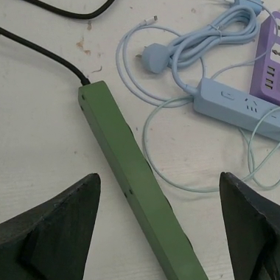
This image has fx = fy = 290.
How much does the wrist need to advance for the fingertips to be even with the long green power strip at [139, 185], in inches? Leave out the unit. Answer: 2.8
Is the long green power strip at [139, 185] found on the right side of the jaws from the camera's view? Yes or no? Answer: No
